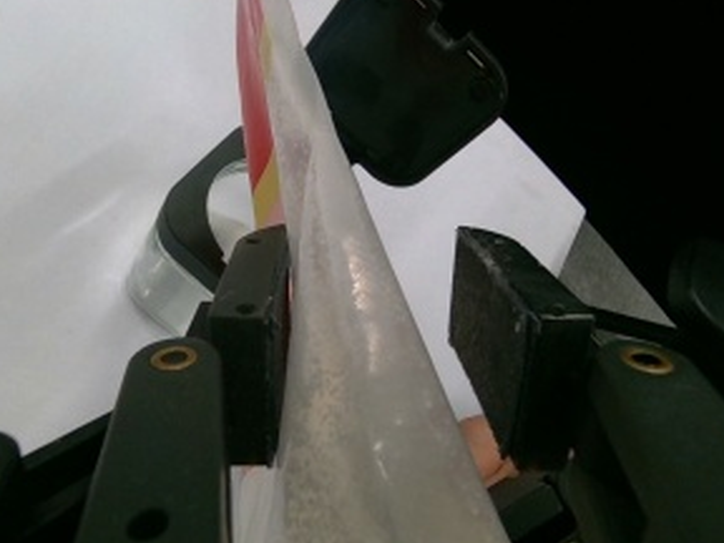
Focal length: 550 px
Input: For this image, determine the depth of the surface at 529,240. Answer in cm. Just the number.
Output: 43.1
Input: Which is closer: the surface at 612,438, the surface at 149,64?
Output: surface at 612,438
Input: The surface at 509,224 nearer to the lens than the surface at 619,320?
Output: yes
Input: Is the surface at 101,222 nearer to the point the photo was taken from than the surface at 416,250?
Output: yes
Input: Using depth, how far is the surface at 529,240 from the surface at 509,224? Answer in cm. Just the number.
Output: 2.1
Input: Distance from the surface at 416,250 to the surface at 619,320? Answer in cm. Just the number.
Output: 118.9
